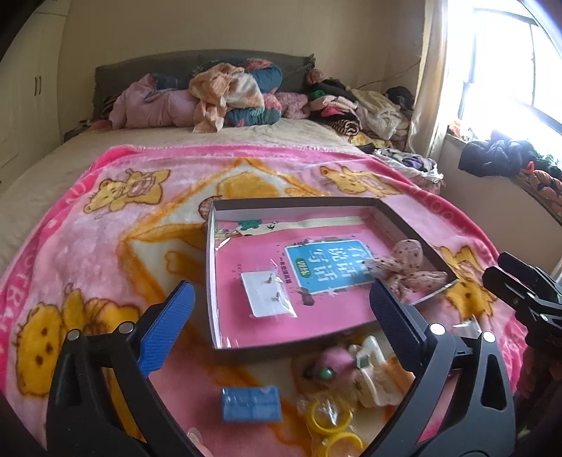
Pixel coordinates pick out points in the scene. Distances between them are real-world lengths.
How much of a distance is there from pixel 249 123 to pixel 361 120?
0.97 meters

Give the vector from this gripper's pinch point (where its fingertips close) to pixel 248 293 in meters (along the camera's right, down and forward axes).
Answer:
(-0.032, 0.035, 0.080)

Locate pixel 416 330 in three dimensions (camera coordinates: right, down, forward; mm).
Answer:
(51, 40, 62)

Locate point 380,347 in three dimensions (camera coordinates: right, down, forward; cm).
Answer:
(10.4, 12.8, 18.1)

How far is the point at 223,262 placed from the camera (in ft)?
0.85

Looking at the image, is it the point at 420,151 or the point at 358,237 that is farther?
the point at 420,151

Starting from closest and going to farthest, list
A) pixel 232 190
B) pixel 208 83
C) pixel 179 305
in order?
pixel 179 305
pixel 232 190
pixel 208 83

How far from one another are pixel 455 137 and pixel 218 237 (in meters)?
1.98

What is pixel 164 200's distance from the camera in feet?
1.19

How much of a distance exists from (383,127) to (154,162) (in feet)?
5.30

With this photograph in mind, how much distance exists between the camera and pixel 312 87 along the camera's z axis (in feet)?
5.31

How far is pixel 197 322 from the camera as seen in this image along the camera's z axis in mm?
186

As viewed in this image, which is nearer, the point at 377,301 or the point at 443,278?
the point at 377,301

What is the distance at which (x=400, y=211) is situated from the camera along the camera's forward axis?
0.44m

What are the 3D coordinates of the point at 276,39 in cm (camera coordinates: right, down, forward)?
(-3.9, -178.8, 154.4)

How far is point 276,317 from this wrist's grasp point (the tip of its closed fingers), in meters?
0.09

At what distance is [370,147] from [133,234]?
64.90 inches

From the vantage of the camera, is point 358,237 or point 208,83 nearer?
point 358,237

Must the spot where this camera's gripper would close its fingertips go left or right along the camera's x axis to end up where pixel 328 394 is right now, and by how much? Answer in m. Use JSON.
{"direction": "right", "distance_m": 0.040}

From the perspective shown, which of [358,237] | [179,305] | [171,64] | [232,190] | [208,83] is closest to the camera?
[179,305]

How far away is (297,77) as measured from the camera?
1658 millimetres

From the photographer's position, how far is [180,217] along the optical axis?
32.6 cm

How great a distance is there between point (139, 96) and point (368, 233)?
1.53m

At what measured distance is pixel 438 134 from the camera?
1342 mm

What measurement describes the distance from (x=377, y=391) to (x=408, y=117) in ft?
6.67

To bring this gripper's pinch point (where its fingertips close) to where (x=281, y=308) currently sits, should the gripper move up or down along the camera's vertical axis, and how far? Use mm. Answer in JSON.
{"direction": "down", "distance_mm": 47}

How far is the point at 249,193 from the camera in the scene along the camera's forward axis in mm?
416
